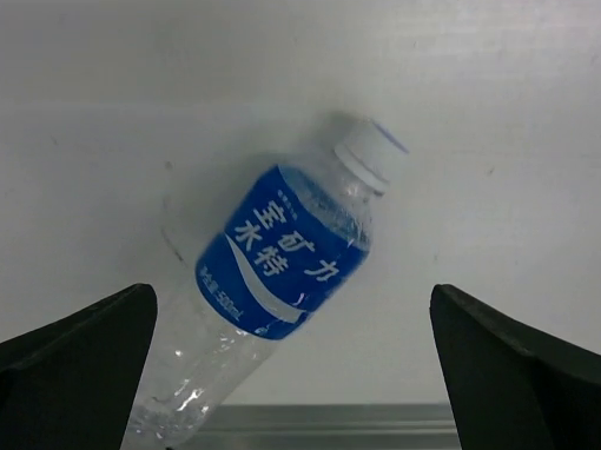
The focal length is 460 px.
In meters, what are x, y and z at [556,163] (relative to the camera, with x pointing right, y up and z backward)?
(0.136, 0.033, -0.241)

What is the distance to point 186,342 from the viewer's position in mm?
295

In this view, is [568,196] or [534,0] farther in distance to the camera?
[568,196]

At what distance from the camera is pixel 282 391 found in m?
0.31

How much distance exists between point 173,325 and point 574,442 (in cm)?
25.7

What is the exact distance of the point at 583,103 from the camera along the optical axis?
0.752 ft

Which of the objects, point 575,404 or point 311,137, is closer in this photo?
point 575,404

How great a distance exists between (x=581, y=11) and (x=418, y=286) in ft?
0.53

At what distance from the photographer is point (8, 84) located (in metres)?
0.24

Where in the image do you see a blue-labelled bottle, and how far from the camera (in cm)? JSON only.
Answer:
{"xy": [283, 260], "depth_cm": 20.5}

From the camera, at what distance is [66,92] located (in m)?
0.24

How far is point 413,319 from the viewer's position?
0.923 feet

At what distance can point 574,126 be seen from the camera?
0.767 feet

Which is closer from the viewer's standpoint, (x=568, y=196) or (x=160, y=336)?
(x=568, y=196)

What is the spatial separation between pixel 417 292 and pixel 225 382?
0.14 metres

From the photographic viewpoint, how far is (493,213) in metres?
0.25

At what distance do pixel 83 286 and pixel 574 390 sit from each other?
0.28m

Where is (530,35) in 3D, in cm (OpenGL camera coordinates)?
(11.0, 9.0, -21.9)
